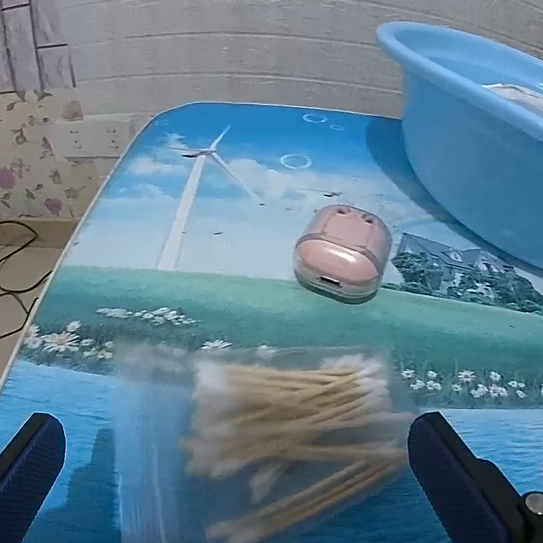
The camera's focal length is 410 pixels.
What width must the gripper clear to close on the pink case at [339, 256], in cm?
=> 3.9 cm
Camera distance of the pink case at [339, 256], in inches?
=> 6.7 in
